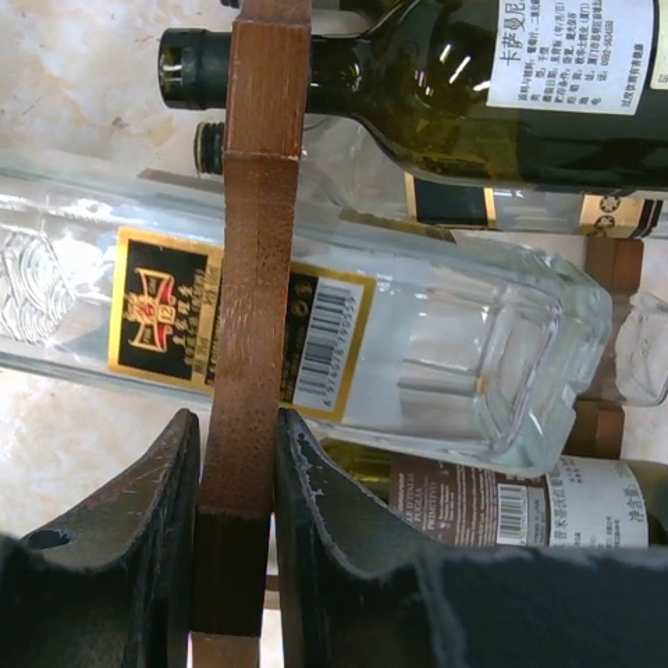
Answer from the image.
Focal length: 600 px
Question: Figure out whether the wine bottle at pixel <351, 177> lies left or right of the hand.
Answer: right

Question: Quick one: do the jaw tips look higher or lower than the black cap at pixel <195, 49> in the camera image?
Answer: lower

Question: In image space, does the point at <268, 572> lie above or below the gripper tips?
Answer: below

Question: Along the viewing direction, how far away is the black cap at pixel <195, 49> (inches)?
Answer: 8.5 in

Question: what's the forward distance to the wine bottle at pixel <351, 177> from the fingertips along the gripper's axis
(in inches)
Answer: 7.1 in

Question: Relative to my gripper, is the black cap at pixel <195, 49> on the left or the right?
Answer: left

